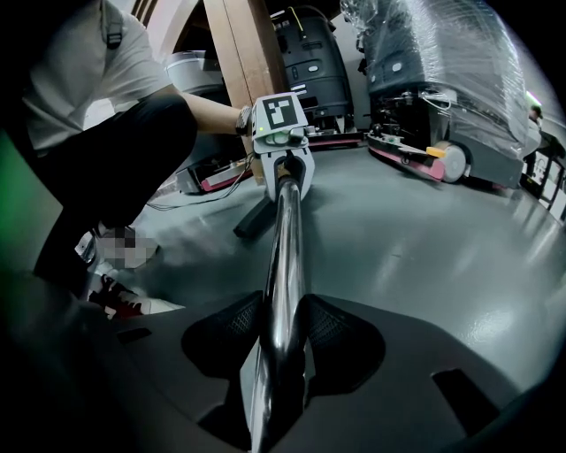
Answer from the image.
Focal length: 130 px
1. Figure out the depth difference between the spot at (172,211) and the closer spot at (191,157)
about 7.6 centimeters
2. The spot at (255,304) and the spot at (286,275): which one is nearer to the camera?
the spot at (255,304)
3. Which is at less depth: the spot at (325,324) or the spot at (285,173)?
the spot at (325,324)
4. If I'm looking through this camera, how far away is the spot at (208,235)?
about 31.2 centimeters
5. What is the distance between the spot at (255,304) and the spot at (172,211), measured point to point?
about 73.3 centimeters
